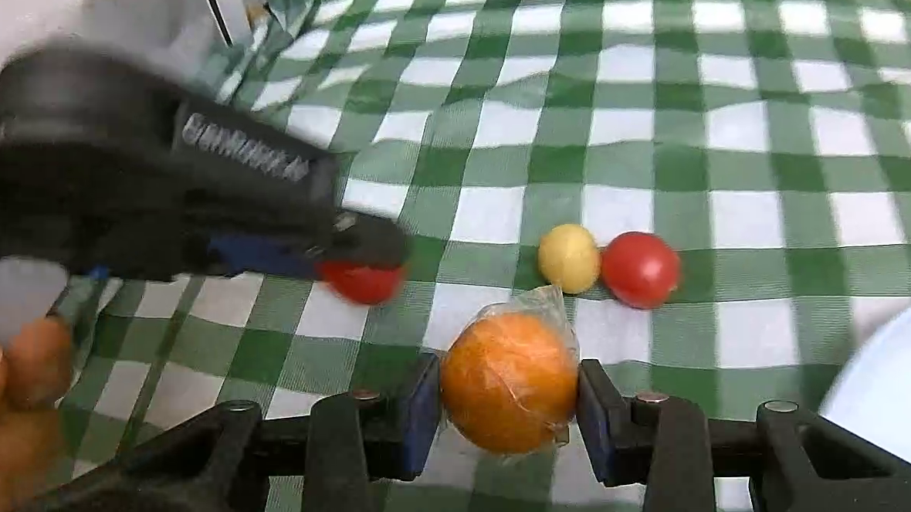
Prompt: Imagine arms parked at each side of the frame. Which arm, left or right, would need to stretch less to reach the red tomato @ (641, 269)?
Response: Right.

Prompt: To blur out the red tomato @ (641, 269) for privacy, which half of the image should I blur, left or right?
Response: Right.

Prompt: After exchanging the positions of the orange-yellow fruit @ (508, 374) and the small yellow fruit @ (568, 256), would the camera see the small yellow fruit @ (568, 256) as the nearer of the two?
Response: Yes.

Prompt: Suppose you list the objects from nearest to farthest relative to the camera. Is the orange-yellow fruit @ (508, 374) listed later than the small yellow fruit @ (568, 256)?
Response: No.

